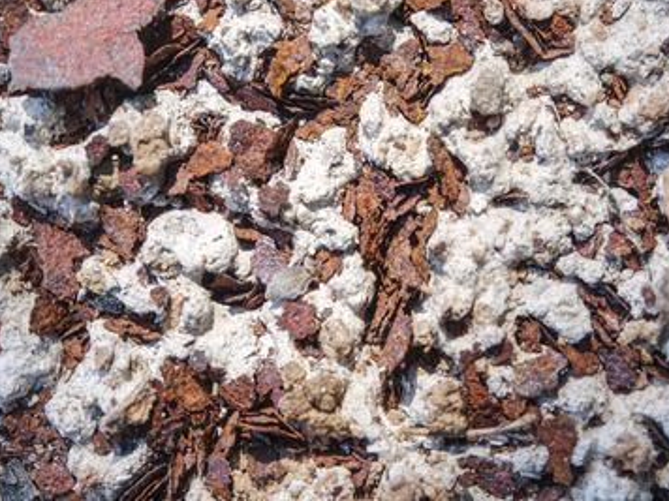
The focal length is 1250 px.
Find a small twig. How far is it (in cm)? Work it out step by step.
Pixel: (502, 428)
Opposite edges: (466, 436), (534, 421)
Apparent span = √((534 - 466)² + (436 - 421)²) = 70 px
True span ≈ 1.1 cm
Distance = focal length · true span / apparent span = 1250 · 1.1 / 70 = 19.6 cm
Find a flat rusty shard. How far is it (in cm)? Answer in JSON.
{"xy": [91, 32], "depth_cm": 20.6}
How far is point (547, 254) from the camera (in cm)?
20.3
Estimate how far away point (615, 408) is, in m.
0.20
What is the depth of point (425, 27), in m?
0.21
